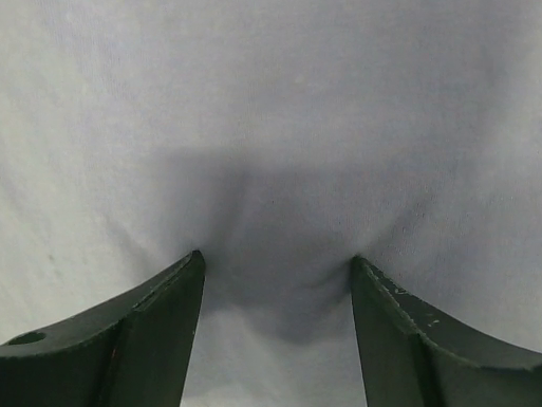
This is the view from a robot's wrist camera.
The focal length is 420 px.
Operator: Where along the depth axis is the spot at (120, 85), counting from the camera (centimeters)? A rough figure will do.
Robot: 15cm
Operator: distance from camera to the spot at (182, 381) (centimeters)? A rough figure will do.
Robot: 12cm
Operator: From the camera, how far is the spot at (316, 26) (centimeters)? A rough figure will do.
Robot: 14cm
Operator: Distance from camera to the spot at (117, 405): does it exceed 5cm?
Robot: Yes
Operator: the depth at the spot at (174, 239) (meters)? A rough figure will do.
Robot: 0.16m
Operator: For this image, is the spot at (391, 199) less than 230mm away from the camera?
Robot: Yes
